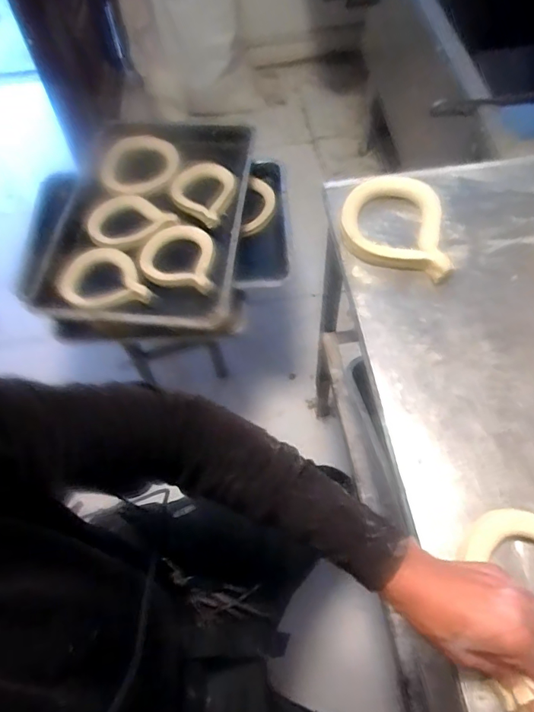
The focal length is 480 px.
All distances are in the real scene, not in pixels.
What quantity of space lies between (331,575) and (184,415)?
0.976 meters

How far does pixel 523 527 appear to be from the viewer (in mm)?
475

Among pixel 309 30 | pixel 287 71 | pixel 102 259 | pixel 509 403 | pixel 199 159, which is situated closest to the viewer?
pixel 509 403

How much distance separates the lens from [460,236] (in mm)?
687

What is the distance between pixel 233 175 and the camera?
107.9cm

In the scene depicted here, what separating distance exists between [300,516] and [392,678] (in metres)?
0.918

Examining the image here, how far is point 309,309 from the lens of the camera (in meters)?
1.575

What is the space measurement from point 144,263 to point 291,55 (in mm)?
1545

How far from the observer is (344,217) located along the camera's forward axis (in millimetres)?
688

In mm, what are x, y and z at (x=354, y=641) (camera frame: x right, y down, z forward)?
(204, 664, 1125)

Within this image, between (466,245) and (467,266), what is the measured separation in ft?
0.146

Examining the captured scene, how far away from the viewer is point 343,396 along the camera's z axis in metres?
0.924

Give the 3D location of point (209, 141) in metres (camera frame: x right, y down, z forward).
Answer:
(-0.136, -0.506, 1.144)

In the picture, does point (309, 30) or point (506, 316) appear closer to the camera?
point (506, 316)

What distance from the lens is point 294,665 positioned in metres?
1.130

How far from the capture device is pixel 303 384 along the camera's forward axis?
1.458 m

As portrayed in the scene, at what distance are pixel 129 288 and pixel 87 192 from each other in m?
0.281

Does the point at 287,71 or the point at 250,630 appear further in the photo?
the point at 287,71

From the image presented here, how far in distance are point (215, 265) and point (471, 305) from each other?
1.777 feet

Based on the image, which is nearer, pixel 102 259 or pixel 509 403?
pixel 509 403

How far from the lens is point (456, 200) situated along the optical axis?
0.730 meters

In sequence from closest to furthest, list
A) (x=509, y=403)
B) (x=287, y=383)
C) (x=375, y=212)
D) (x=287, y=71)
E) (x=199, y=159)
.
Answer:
(x=509, y=403) → (x=375, y=212) → (x=199, y=159) → (x=287, y=383) → (x=287, y=71)

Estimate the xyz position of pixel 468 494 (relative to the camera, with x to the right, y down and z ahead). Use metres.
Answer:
(0.211, 0.145, 0.506)
